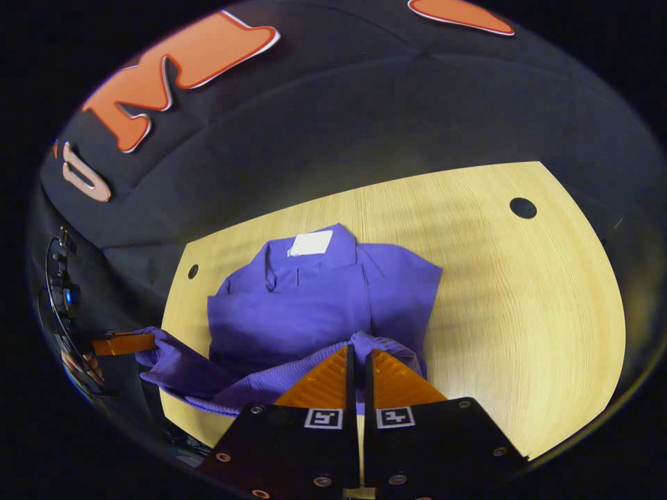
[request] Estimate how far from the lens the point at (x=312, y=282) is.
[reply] ~37.4cm
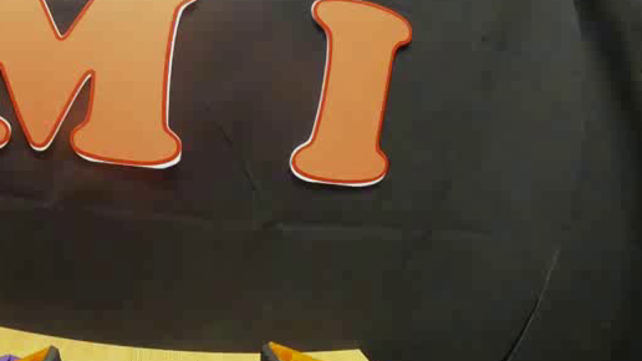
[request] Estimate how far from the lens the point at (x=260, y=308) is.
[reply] ~64.2cm
